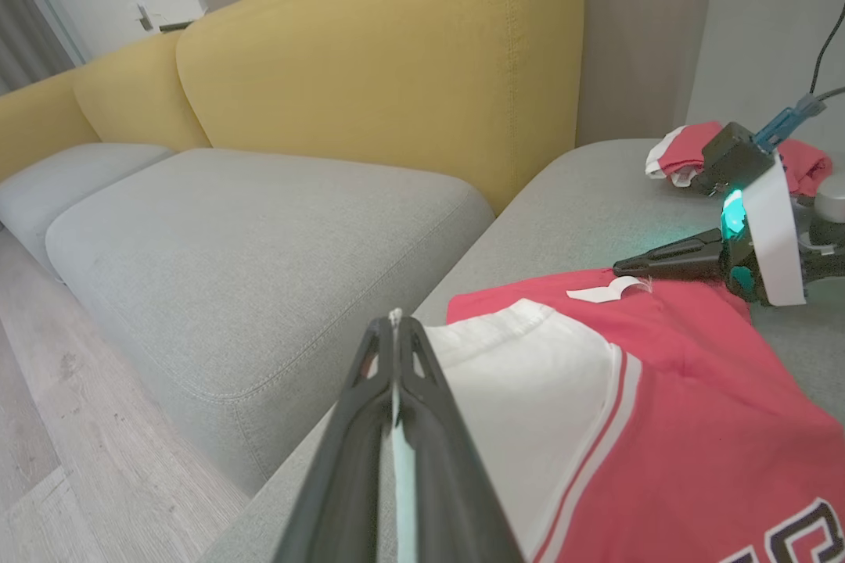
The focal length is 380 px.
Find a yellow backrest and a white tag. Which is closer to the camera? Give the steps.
Yellow backrest: at (426, 84), depth ≈ 66.0 cm
White tag: at (602, 294), depth ≈ 29.3 cm
Comparison: 29.3 < 66.0
Closer: white tag
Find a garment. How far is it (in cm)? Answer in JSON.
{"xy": [665, 456], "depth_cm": 17.8}
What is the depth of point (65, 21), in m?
2.041
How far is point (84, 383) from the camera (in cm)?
99.6
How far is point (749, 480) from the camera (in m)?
0.170
